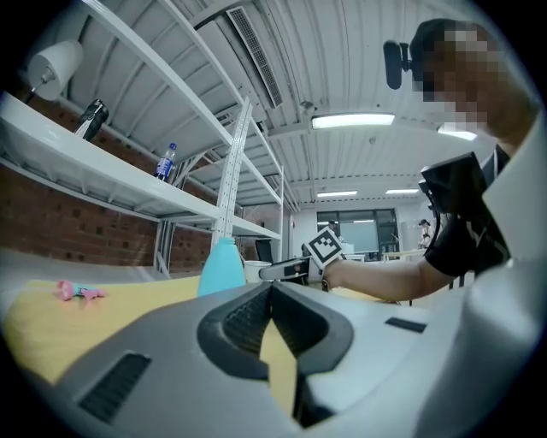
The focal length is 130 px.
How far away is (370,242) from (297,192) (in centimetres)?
335.5

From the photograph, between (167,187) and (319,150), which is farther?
(319,150)

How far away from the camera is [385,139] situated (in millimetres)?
1805

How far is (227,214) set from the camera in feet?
2.013

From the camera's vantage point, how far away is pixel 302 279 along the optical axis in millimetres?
285

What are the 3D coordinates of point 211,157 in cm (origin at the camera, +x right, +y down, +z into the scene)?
(-71.6, -68.9, 129.9)

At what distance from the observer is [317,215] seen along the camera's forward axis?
16.975ft

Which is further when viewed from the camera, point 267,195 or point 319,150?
point 319,150

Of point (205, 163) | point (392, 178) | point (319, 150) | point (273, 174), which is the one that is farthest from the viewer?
point (392, 178)

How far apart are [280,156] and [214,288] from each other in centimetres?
294.3

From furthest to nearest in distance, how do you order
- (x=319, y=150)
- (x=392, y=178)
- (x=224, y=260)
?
1. (x=392, y=178)
2. (x=319, y=150)
3. (x=224, y=260)

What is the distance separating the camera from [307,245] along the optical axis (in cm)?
25.7

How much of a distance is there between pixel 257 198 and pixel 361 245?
4661mm

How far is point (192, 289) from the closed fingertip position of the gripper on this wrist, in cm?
31.4

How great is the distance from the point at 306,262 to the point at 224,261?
0.603ft

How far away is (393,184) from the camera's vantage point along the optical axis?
10.292ft

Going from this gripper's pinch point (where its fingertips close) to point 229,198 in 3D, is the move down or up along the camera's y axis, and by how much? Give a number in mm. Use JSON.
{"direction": "up", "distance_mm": 158}

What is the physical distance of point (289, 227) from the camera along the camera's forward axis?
7.654 ft

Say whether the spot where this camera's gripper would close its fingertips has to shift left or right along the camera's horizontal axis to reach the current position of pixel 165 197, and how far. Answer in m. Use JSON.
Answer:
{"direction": "left", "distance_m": 0.334}

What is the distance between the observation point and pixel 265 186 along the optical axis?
1097mm

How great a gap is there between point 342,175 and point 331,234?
3.619 meters

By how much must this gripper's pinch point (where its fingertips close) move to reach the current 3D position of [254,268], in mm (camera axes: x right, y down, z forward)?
(-57, 64, 185)

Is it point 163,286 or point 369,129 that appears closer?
point 163,286

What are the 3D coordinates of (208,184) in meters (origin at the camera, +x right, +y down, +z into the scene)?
(-0.639, -0.330, 1.136)

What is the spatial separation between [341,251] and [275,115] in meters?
2.251

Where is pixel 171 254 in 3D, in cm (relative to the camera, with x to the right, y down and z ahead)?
(-81.1, 28.0, 83.7)

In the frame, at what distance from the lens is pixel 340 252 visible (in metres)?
0.239
